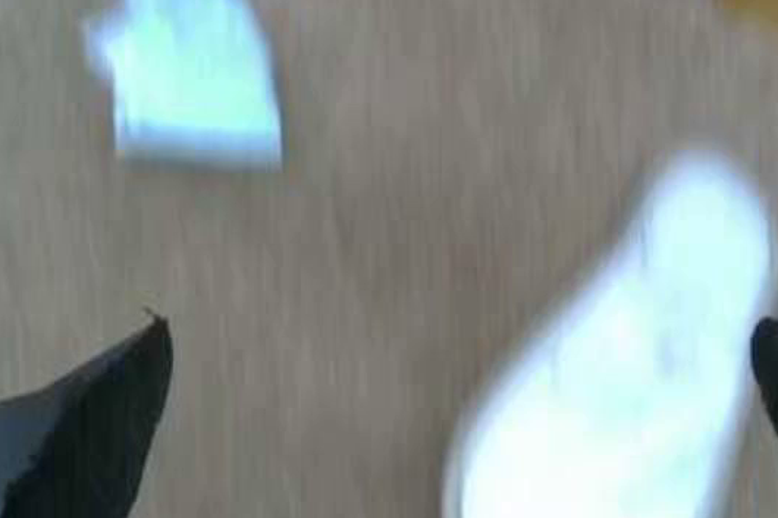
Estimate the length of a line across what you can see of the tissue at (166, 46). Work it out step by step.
Physical span ~ 10.6 cm
Opposite edges: (89, 59), (263, 32)
Apparent span = sqrt((263 - 89)**2 + (59 - 32)**2) = 176 px
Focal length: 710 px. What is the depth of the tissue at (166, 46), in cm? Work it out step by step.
Depth = focal length * physical span / apparent span = 710 * 10.6 / 176 = 42.8 cm
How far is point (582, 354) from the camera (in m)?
0.380
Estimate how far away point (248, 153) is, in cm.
42.0
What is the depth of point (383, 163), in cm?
43.6
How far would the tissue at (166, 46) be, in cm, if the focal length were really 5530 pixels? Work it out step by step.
Depth = focal length * physical span / apparent span = 5530 * 10.6 / 176 = 333.1 cm
